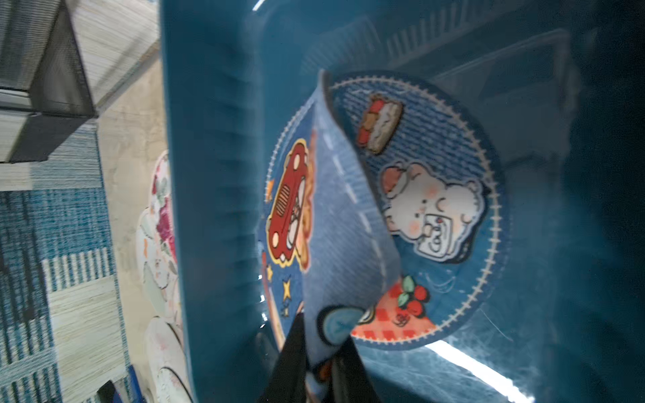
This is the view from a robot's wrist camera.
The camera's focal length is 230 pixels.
Operator: Give me the range from the camera to point <328, 329>. Report lengths in cm.
Robot: About 6.7 centimeters.
Operator: For this image, determine the depth of point <68, 280>. Report lengths in cm.
Robot: The camera is 52.4 centimeters from point <68, 280>.
Operator: What depth does the camera see point <131, 187> at? Report lengths in cm.
Robot: Point <131, 187> sits about 42.5 centimeters away.
Operator: In three-dimensional space, how far apart are point <82, 118> and point <328, 329>? Report lengths in cm.
Robot: 34.8 centimeters
Operator: Tell me which of point <102, 60> and point <82, 118> sits nearer to the lens.
Robot: Point <82, 118>.
Operator: Determine the additional camera distance of point <80, 288> over point <430, 341>. Report lengths in cm.
Robot: Roughly 39.8 centimeters farther from the camera.
Operator: Point <102, 60> from point <68, 280>, distance? Report lengths in cm.
Robot: That's roughly 47.4 centimeters.
Operator: Estimate the real-world distance between point <430, 341> and point <80, 288>. Report lengths in cm.
Robot: It comes to 76.2 centimeters.
